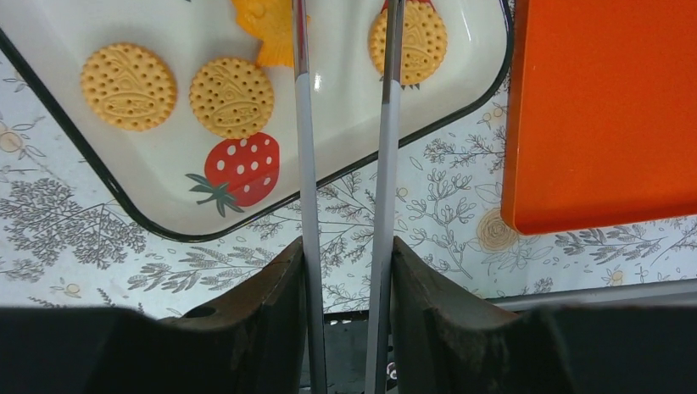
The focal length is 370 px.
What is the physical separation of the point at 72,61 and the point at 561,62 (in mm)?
308

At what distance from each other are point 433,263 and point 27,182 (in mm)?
283

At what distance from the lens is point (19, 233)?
235mm

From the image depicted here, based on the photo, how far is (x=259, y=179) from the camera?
243mm

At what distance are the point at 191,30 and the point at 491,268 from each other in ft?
0.909

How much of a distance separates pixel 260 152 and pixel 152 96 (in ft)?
0.228

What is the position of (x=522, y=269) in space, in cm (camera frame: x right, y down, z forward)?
(14.8, 6.2, 30.9)

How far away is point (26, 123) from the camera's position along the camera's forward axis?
0.216 meters

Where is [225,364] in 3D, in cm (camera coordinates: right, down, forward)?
(-1.8, 2.4, 5.2)

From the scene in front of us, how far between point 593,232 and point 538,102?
0.132 metres

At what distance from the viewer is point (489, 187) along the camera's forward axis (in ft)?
0.917

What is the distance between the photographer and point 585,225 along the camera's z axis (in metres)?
0.292

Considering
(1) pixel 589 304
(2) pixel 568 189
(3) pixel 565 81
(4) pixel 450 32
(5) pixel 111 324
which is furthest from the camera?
(1) pixel 589 304

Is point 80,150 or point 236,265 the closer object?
point 80,150

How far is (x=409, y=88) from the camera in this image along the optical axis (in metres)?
0.242

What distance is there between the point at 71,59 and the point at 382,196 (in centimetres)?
20.1

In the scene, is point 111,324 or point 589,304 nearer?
point 111,324

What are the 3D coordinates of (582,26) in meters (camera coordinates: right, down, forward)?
(0.158, -0.115, 0.244)

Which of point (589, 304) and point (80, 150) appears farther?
point (589, 304)

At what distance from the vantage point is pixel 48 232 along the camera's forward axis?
238 millimetres

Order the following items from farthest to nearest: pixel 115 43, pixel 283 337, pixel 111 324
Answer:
pixel 115 43 > pixel 283 337 > pixel 111 324

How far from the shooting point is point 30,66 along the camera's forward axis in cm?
19.5

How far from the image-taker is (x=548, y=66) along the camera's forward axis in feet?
0.825
